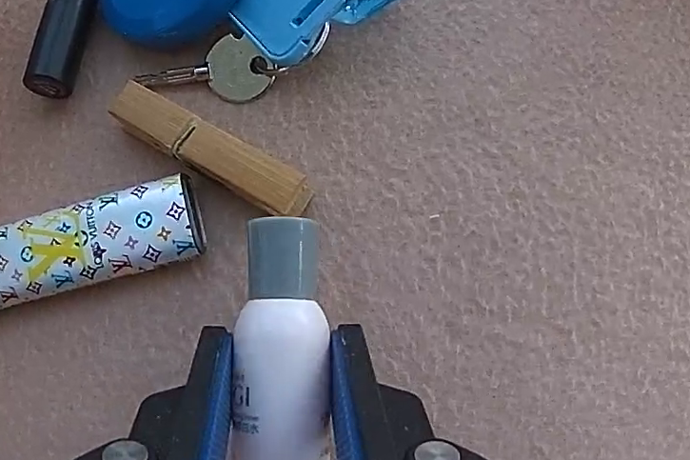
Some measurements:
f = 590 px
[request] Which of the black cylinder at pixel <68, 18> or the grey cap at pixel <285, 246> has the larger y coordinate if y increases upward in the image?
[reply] The black cylinder.
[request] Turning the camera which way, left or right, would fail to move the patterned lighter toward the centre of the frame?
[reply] Right.
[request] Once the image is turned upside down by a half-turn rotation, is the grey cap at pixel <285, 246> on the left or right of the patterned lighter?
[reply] Left.
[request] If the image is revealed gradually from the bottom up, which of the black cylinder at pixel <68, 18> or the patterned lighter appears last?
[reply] The black cylinder.
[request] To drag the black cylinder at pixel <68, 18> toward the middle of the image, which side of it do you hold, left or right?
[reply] Right.
